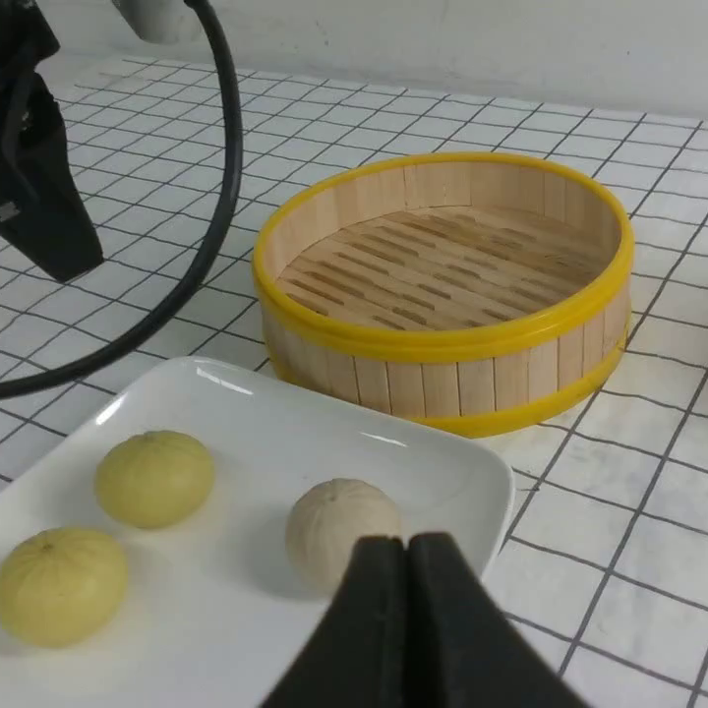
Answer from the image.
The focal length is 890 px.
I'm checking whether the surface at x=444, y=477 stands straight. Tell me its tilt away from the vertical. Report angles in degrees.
~64 degrees

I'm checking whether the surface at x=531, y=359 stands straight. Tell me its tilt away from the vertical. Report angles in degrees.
~4 degrees

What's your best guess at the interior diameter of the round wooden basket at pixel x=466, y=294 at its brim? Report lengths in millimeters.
~211 millimetres

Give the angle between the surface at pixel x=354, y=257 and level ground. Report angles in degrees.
~13 degrees

